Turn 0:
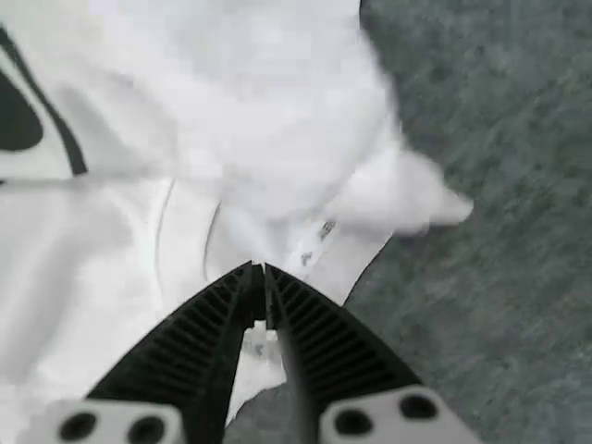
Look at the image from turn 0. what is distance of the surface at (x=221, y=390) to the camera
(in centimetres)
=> 9.4 centimetres
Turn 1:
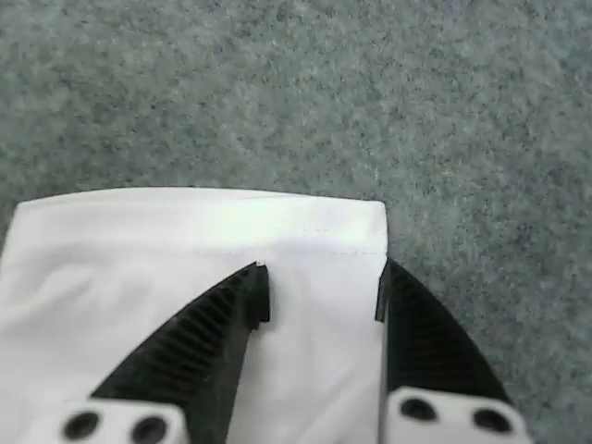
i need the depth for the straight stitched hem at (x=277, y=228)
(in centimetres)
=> 13.2 centimetres
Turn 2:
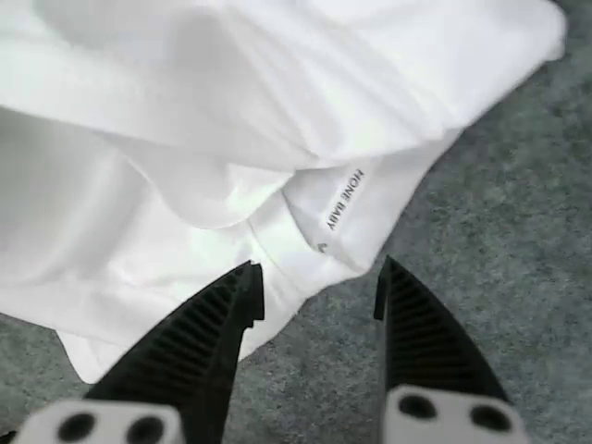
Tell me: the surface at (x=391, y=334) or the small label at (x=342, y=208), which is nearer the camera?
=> the surface at (x=391, y=334)
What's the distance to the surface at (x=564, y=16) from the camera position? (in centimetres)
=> 14.0 centimetres
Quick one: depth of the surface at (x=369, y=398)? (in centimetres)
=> 23.6 centimetres
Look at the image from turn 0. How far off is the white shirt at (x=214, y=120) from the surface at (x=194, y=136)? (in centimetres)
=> 0.9 centimetres
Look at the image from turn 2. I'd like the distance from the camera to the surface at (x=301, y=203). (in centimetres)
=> 17.8 centimetres
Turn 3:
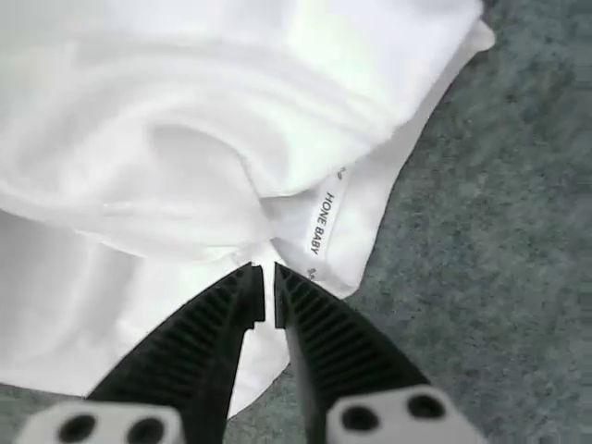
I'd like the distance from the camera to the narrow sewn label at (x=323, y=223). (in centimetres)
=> 18.0 centimetres
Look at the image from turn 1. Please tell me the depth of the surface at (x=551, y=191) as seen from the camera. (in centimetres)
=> 14.2 centimetres
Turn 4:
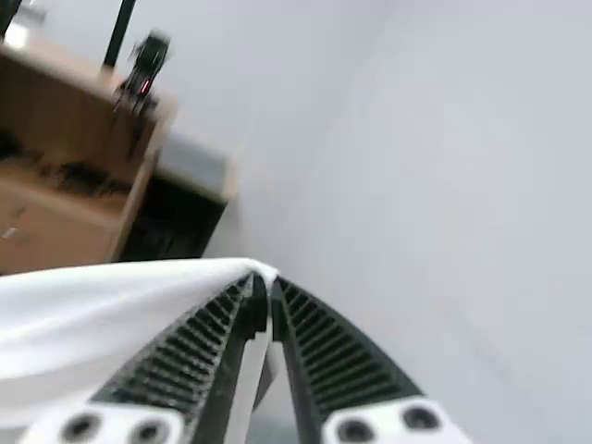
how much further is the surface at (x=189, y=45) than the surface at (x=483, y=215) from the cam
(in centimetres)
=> 74.0 centimetres
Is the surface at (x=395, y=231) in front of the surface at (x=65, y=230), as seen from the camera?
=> yep
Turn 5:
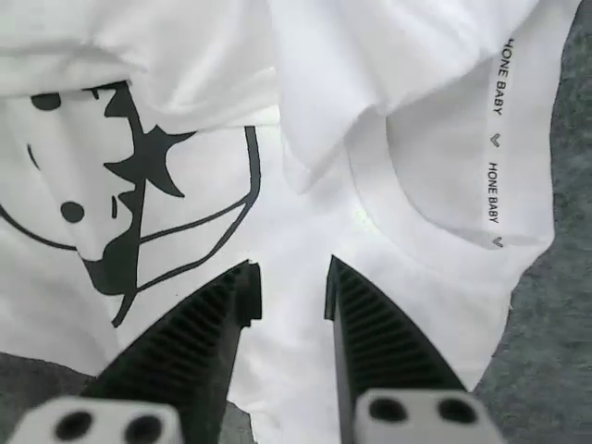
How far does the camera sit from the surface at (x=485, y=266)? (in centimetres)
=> 19.7 centimetres
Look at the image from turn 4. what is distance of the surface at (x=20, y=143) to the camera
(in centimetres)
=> 124.8 centimetres
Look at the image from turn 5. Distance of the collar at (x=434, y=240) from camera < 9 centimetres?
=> nope
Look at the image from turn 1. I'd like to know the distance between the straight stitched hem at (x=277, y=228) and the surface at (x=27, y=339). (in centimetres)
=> 7.9 centimetres
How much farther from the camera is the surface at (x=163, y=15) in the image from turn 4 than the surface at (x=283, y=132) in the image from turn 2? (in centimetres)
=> 111.7 centimetres
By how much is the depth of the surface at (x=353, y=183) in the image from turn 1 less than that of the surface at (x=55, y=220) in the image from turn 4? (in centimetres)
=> 95.4 centimetres
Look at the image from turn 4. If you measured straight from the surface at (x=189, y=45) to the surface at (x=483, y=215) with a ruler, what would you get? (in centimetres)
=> 107.5 centimetres
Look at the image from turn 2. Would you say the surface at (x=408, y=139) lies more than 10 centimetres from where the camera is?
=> yep
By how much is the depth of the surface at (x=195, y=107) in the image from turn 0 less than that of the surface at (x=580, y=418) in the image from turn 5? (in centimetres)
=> 9.9 centimetres
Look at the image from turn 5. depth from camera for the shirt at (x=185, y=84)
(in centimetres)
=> 16.1 centimetres
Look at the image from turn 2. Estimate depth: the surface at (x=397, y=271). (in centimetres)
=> 12.3 centimetres
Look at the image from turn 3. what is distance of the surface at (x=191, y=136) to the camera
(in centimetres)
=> 14.2 centimetres
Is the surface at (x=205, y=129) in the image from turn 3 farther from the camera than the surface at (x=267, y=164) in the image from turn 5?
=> nope
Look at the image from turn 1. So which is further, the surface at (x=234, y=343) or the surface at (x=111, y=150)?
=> the surface at (x=111, y=150)
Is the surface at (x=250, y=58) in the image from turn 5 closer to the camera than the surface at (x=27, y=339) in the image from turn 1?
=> nope
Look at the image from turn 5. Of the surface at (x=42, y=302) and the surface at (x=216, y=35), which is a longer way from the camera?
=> the surface at (x=42, y=302)
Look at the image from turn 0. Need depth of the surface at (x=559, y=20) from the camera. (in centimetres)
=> 12.5 centimetres
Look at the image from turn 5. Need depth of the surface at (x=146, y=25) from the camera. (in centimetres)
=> 14.7 centimetres
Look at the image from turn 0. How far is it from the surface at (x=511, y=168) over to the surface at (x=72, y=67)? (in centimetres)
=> 14.9 centimetres
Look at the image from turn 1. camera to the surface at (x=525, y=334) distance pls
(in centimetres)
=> 13.4 centimetres
